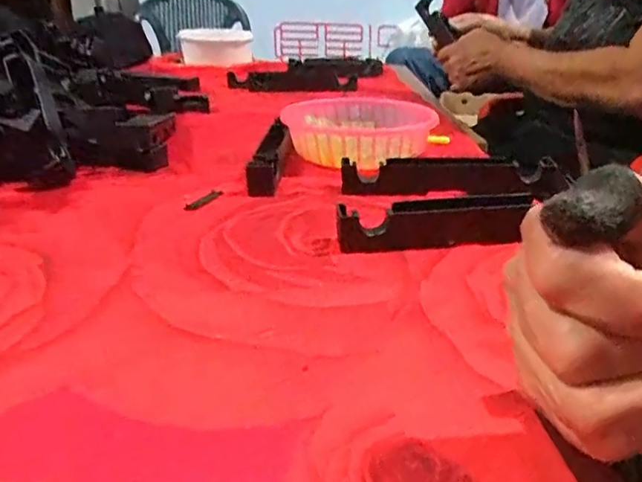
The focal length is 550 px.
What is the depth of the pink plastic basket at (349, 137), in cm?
62.2
